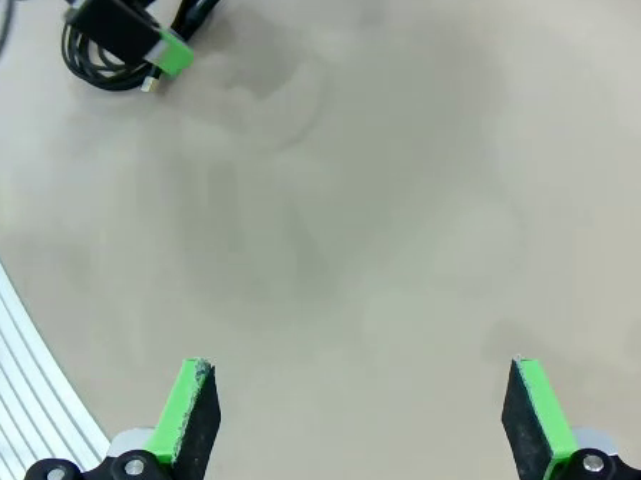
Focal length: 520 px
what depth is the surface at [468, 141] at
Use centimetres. roughly 32.7 centimetres
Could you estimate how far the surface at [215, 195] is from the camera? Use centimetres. roughly 36.9 centimetres
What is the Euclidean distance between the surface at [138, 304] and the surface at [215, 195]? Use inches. roughly 3.9 inches
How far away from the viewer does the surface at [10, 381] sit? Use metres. roughly 0.572 metres
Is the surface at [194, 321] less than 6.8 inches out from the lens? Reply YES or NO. NO
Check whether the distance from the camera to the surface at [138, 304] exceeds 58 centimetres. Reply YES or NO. NO
